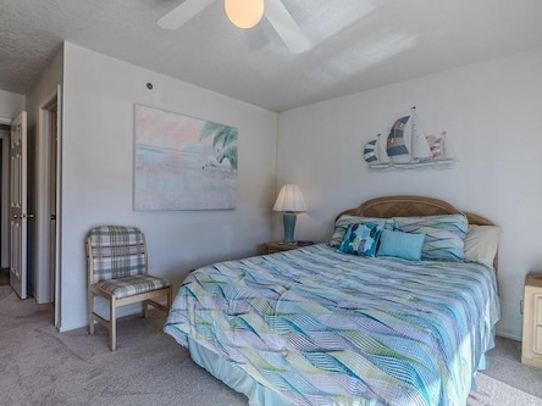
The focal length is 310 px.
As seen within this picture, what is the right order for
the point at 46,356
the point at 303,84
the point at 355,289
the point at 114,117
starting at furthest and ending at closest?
the point at 303,84
the point at 114,117
the point at 46,356
the point at 355,289

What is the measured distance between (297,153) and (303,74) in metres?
1.35

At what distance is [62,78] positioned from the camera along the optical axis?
9.01 ft

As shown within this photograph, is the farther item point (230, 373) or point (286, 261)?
point (286, 261)

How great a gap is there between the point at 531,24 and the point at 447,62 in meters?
0.71

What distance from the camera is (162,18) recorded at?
1883mm

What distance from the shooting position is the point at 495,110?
2.93 m

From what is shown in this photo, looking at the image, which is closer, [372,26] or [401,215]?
[372,26]

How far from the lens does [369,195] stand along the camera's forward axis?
376 cm

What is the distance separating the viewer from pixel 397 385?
1113 millimetres

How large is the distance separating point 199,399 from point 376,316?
1.22 meters

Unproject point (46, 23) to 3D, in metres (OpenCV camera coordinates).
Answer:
(-1.74, -1.39, 2.42)

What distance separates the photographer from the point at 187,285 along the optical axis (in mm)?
2143

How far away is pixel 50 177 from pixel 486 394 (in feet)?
14.2

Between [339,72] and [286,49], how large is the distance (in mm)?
761

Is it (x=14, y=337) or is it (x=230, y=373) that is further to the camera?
(x=14, y=337)

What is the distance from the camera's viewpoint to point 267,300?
168 centimetres

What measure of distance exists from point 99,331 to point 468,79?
167 inches

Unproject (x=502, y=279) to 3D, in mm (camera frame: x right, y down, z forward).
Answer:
(2121, 706, 2841)

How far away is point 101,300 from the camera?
3021 millimetres

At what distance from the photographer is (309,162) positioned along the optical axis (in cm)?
438

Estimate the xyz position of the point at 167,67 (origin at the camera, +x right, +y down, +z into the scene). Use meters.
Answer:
(-1.07, -1.40, 3.23)

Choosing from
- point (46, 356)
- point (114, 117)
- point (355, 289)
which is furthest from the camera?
point (114, 117)
